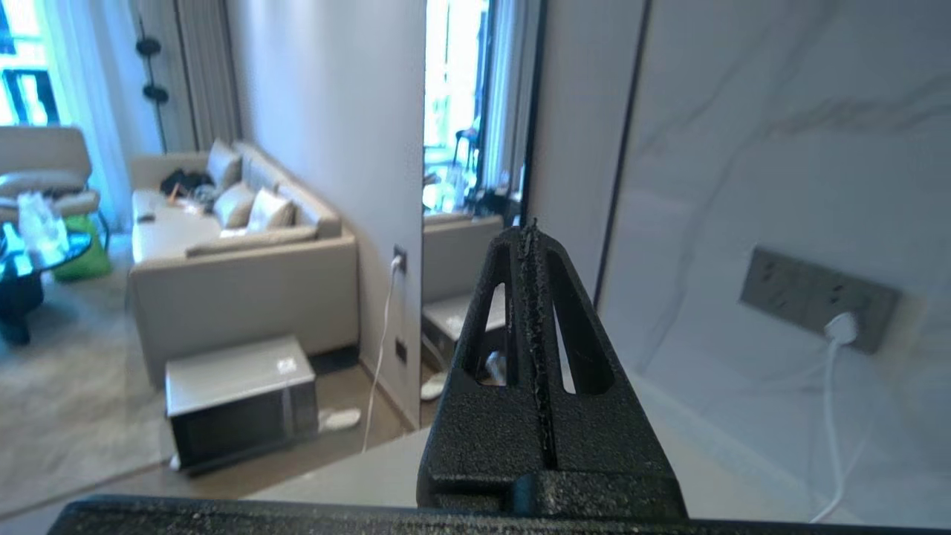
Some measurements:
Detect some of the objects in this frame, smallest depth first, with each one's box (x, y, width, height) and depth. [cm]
- white power plug: [811, 312, 48, 211], 61.6 cm
- grey wall socket: [740, 247, 160, 107], 64.5 cm
- beige sofa: [129, 143, 230, 244], 170.1 cm
- white slipper: [318, 408, 44, 24], 183.8 cm
- beige cushion: [186, 227, 131, 31], 188.8 cm
- black round coffee table: [0, 223, 92, 122], 223.1 cm
- white plastic bag: [17, 192, 51, 60], 223.1 cm
- beige cushion: [247, 189, 48, 44], 225.9 cm
- beige cushion: [213, 182, 42, 47], 270.2 cm
- green bag: [52, 215, 60, 67], 280.5 cm
- beige cushion: [53, 189, 47, 28], 287.3 cm
- beige cushion: [0, 169, 86, 29], 294.8 cm
- beige armchair: [0, 126, 109, 122], 308.1 cm
- beige cushion: [206, 139, 36, 51], 316.4 cm

